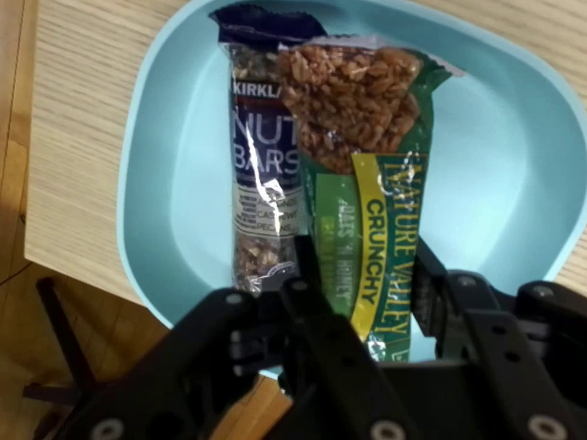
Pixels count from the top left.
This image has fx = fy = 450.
Does the camera see the point at [18, 160] from a shorter distance than the pale blue tray at [174, 201]? True or false? Answer: false
Judging from the image, how far is the pale blue tray at [174, 201] from the point at [68, 28]? Answer: 91 mm
How far from the camera would you say the point at [572, 280] is? Answer: 215 mm
Tell me the depth offset from the point at [365, 157] to the point at [68, 28]. Answer: 61 mm
